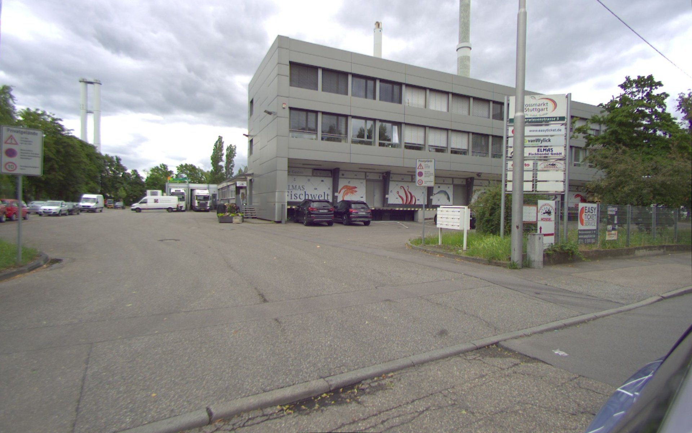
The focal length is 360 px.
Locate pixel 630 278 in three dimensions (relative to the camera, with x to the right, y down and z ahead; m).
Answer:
(7.12, 1.55, 8.81)

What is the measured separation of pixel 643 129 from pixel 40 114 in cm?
8583

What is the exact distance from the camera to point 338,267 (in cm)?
873

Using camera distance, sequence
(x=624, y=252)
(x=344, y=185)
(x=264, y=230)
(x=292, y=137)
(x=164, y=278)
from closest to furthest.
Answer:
(x=164, y=278) < (x=624, y=252) < (x=264, y=230) < (x=292, y=137) < (x=344, y=185)

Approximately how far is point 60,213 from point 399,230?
36167 millimetres

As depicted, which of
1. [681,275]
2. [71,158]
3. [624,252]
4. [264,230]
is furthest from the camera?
[71,158]

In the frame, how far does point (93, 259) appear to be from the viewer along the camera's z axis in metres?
9.26

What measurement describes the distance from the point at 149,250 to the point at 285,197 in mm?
14318

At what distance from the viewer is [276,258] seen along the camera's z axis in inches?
394

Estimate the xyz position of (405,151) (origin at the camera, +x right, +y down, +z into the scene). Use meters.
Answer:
(5.25, -4.81, 29.22)

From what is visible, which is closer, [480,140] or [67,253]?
[67,253]

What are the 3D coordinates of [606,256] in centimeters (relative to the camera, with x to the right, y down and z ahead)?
(879, 141, 1189)

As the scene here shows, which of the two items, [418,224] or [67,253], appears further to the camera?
[418,224]

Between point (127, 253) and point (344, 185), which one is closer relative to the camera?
point (127, 253)

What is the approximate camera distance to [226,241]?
45.9 ft

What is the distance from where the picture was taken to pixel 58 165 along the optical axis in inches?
2661

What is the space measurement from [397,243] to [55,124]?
7950 centimetres

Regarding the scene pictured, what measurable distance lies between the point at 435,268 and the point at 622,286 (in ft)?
12.9

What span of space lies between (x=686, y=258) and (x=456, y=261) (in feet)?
34.4

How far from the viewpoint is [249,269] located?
8.43 meters

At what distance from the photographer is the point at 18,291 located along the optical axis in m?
5.81

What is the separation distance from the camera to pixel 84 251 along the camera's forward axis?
10.6m

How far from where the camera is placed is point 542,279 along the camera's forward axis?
8.19 meters
